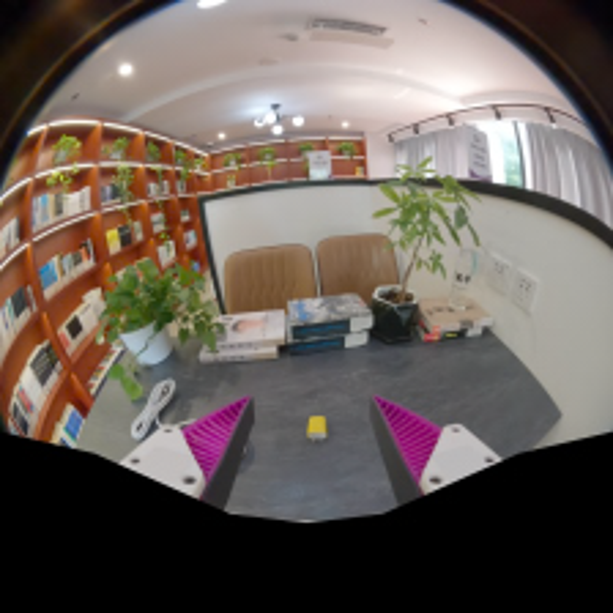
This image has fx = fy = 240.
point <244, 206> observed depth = 56.9 inches
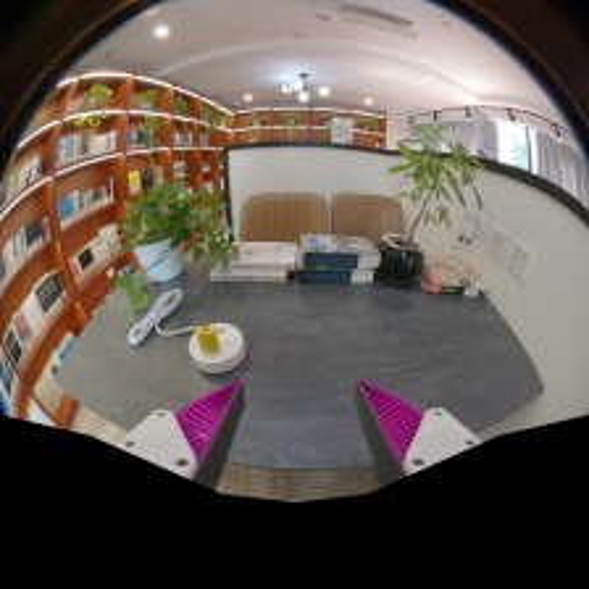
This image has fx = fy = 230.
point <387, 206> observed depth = 43.2 inches
